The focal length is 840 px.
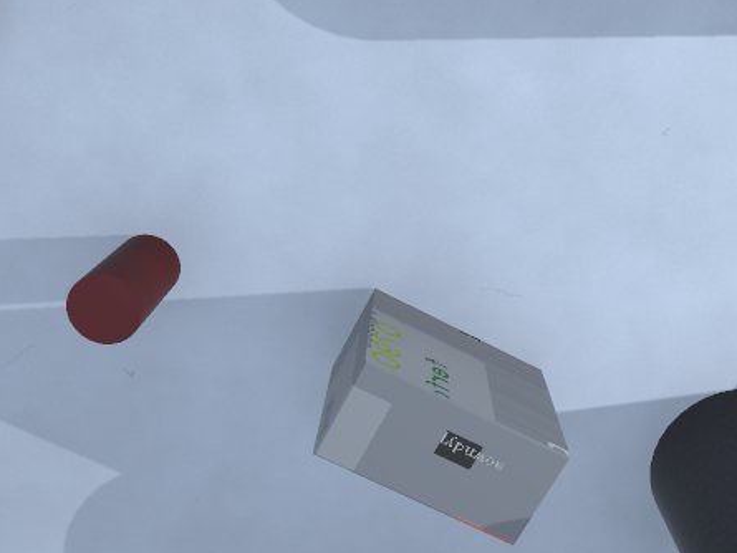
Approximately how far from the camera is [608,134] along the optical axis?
28.7cm

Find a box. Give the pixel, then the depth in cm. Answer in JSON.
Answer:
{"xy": [441, 419], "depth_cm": 25.3}

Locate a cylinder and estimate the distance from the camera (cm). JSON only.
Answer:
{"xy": [123, 290], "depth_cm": 26.6}

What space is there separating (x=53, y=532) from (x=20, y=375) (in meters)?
0.069

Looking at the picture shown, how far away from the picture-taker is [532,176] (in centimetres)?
29.3

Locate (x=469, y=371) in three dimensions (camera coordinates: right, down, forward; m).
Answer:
(0.034, 0.032, 0.279)

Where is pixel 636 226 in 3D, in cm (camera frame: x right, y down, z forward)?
(9.6, -1.8, 29.7)

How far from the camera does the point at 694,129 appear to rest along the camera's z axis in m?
0.285

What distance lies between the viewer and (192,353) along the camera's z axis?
1.055 feet

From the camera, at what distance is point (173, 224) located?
306 millimetres

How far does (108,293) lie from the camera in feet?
0.875

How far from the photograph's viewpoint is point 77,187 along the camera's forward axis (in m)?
0.304

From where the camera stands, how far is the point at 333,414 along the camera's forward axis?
256mm
